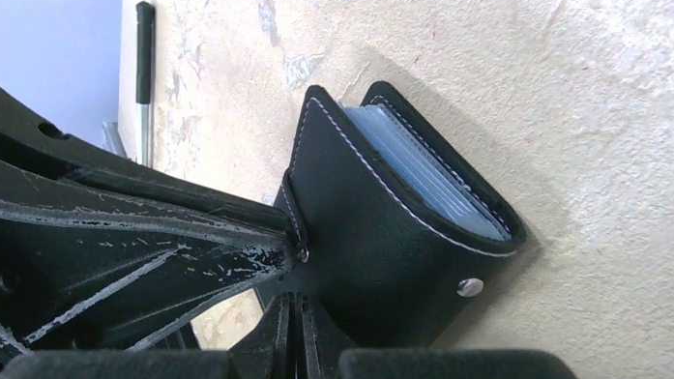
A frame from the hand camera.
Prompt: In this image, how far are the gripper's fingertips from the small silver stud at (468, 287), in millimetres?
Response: 64 mm, roughly.

